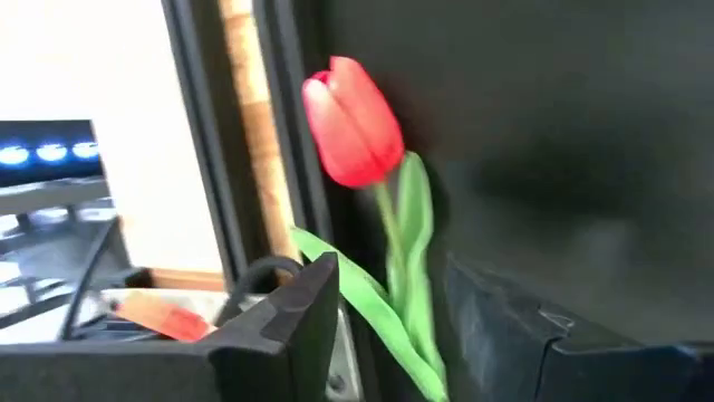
Give the pixel coordinates of the red tulip. (354, 124)
What's the 3D distance the spot at (488, 160) to the spot at (357, 214), in inches? About 2.5 inches
Tell me the distance from the viewpoint to the spot at (690, 266). Report lengths in inches. About 4.8 inches
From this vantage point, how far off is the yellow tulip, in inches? Can't see any yellow tulip
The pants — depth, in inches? Not visible
